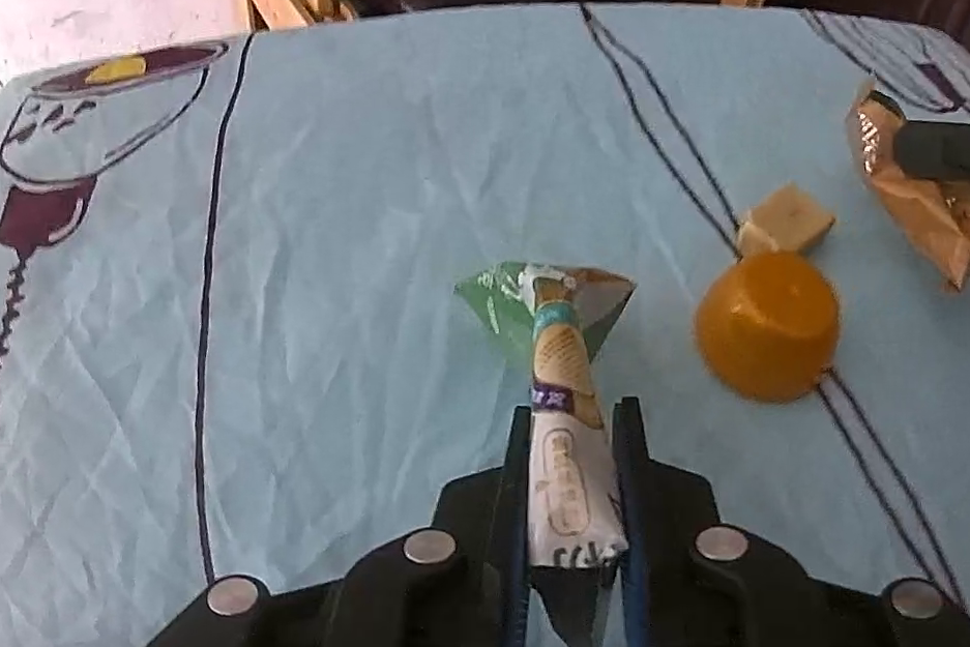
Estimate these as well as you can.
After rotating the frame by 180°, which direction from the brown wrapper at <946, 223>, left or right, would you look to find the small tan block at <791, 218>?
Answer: right
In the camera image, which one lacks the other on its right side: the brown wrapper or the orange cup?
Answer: the brown wrapper
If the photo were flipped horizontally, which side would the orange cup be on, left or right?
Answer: left
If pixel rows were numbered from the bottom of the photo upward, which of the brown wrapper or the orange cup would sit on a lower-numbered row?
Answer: the orange cup
